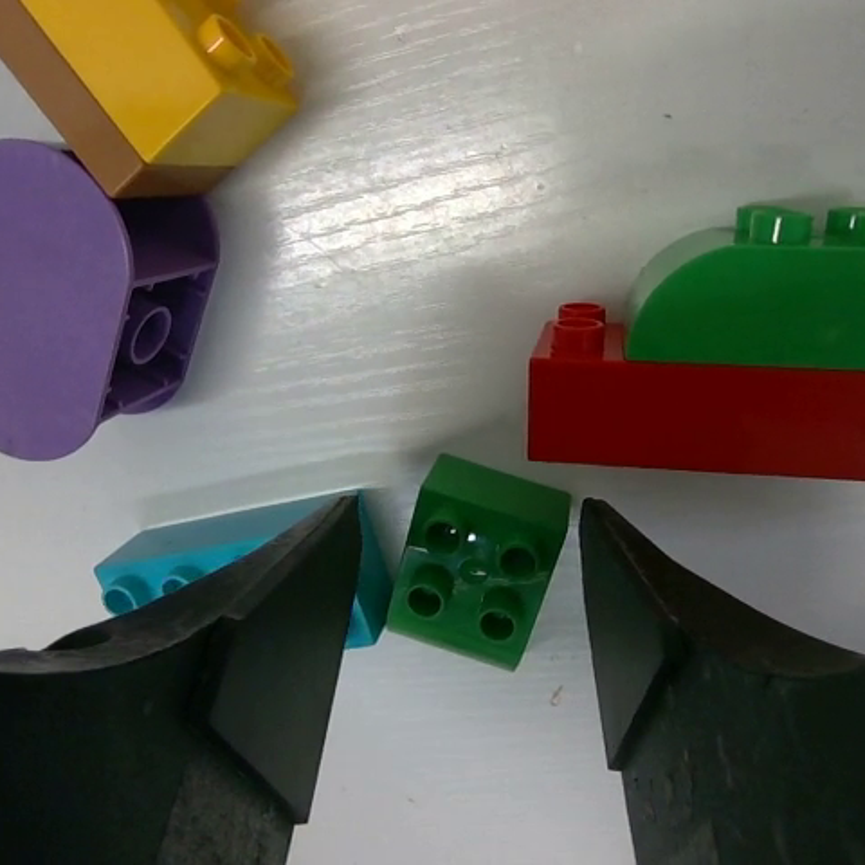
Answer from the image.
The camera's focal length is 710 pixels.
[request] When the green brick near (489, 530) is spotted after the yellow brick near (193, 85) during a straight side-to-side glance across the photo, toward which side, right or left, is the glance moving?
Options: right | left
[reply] right
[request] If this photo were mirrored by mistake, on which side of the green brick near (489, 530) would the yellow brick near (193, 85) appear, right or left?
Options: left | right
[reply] right
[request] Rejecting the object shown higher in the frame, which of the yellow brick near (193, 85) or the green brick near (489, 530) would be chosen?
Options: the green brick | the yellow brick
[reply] the green brick
